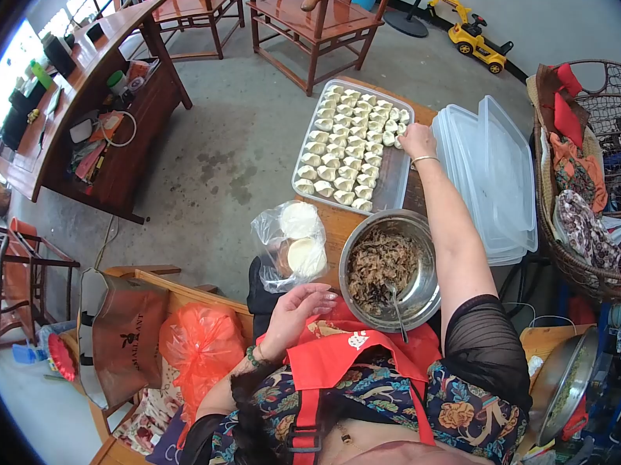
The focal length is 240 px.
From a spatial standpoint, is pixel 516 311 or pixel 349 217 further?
pixel 516 311

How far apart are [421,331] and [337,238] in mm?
299

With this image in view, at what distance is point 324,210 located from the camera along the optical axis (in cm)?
54.3

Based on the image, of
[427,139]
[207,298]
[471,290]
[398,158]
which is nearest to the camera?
[471,290]

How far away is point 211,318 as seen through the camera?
55.6 cm

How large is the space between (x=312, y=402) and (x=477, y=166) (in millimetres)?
548

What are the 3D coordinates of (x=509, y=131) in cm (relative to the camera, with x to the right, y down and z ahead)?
(64.2, -33.1, 52.9)

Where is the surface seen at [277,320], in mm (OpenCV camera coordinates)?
(-53, 136, 355)

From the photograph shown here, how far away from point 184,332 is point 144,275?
0.291m

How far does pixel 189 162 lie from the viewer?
1098 mm

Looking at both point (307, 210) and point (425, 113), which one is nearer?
point (307, 210)

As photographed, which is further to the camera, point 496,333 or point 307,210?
point 307,210

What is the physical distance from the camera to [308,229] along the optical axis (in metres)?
0.458

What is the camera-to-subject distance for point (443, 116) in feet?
1.630

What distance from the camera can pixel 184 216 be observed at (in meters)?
1.063

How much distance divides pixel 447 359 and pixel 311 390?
0.167m

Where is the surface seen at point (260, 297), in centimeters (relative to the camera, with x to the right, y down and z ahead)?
(-12.4, 15.8, 56.5)

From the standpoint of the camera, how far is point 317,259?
45.3 cm

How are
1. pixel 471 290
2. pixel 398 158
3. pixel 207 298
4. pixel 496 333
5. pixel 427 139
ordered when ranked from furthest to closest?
pixel 207 298, pixel 398 158, pixel 427 139, pixel 471 290, pixel 496 333

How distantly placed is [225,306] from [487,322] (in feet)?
1.989

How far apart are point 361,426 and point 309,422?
2.15 inches

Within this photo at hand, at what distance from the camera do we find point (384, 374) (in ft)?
0.855

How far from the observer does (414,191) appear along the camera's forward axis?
0.567 meters
